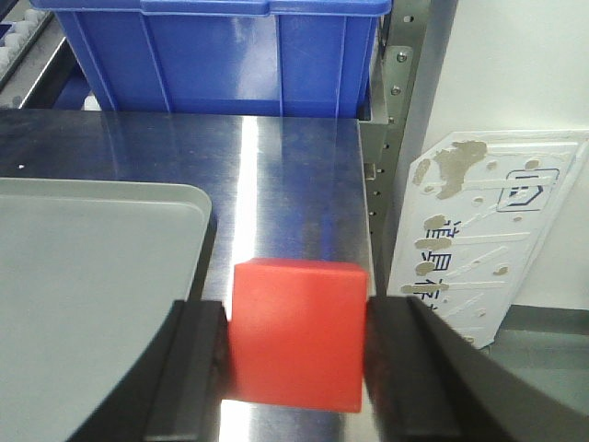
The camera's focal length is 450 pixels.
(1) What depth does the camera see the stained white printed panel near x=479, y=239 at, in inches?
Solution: 37.5 inches.
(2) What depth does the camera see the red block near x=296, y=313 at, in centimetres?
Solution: 10.8 centimetres.
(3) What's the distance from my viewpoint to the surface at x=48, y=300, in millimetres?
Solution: 342 millimetres.
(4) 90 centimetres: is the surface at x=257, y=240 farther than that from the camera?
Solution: No.
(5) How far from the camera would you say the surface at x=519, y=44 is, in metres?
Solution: 0.707 metres.
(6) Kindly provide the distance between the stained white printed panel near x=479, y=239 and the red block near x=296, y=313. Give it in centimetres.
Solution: 92.9 centimetres.
